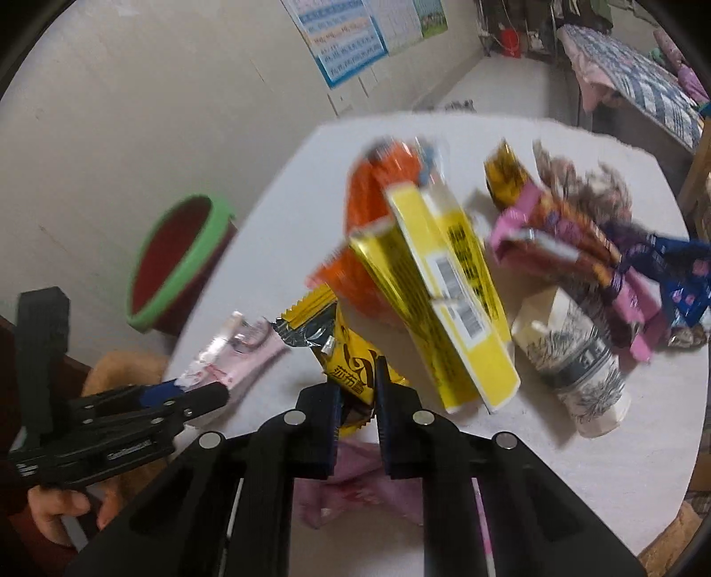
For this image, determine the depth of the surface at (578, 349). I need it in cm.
10.3 centimetres
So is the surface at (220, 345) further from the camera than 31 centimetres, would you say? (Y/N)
N
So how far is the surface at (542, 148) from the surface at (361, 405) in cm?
21.7 centimetres
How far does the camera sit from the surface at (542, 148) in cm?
14.9 centimetres
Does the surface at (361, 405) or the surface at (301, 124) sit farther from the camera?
the surface at (301, 124)
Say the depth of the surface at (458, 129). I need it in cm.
26.7 centimetres
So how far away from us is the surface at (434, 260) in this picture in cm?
11.8 centimetres
